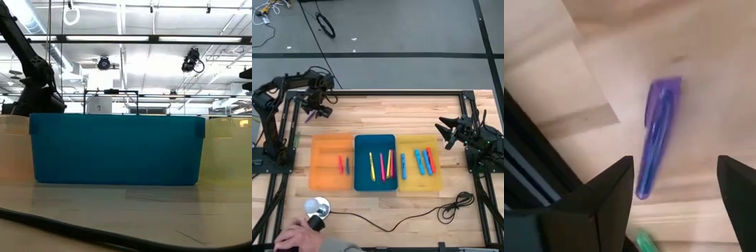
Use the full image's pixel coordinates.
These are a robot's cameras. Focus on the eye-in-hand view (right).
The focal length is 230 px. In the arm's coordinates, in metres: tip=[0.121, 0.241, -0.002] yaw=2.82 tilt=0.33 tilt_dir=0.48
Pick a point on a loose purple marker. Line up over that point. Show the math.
Loose purple marker: at (657, 134)
Going straight down, the gripper lands at: (682, 147)
Error right in the picture ≈ -0.012 m
Error up in the picture ≈ 0.011 m
Picture right, in the arm's axes = (cos(yaw), sin(yaw)) = (cos(2.82), sin(2.82)) = (-0.949, 0.316)
Picture up, in the arm's axes = (-sin(yaw), cos(yaw)) = (-0.316, -0.949)
Move = error right × picture right + error up × picture up = -0.012 × (-0.949, 0.316) + 0.011 × (-0.316, -0.949) = (0.008, -0.014) m
Goal = tip + move = (0.121, 0.241) + (0.008, -0.014) = (0.129, 0.227) m
Distance to move = √(0.008² + (-0.014)²) = 0.016 m
Lined up already (within 0.02 m)? 0.016 < 0.02, so yes
